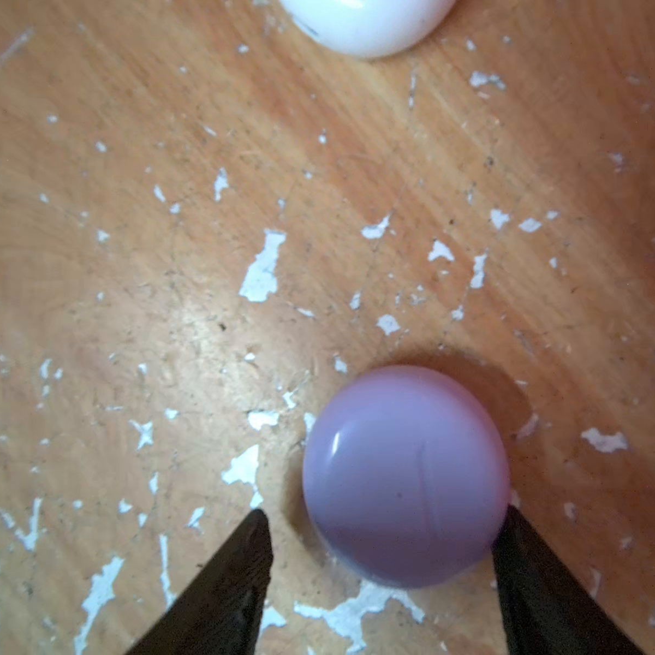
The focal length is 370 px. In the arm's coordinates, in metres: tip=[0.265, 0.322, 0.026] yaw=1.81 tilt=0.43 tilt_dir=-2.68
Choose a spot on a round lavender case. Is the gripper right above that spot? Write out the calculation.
Round lavender case: pixel (408, 487)
Going straight down, the gripper lands at: (378, 526)
Gap right in the image: about 0.008 m
Gap up in the image: about 0.016 m
Image right, in the arm's axes = (cos(yaw), sin(yaw)) = (cos(1.81), sin(1.81)) = (-0.237, 0.972)
Image up, in the arm's axes = (-sin(yaw), cos(yaw)) = (-0.972, -0.237)
Move = gap right * image right + gap up * image up = 0.008 * (-0.237, 0.972) + 0.016 * (-0.972, -0.237) = (-0.017, 0.004) m
Target = tip + move = (0.265, 0.322) + (-0.017, 0.004) = (0.248, 0.326) m
Length of the move = sqrt((-0.017)^2 + 0.004^2) = 0.017 m
Lined up (within 0.02 m)? 0.017 < 0.02, so yes
